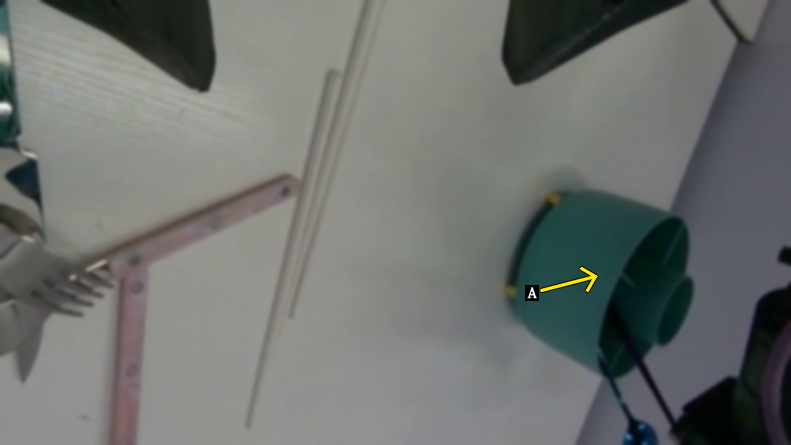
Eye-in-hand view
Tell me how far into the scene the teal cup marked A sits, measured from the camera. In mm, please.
474 millimetres
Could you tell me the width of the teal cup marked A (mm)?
146 millimetres
